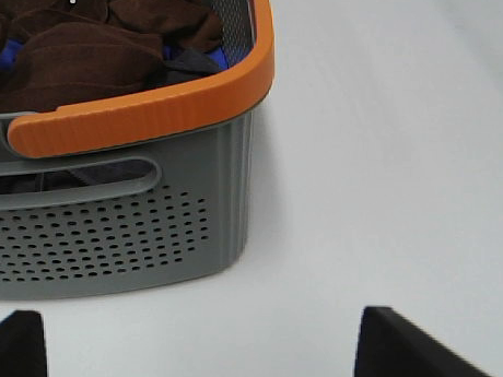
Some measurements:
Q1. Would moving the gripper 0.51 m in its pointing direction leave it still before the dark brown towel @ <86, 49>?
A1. nope

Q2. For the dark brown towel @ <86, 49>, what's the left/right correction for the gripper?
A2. 8.0 cm to the left, roughly.

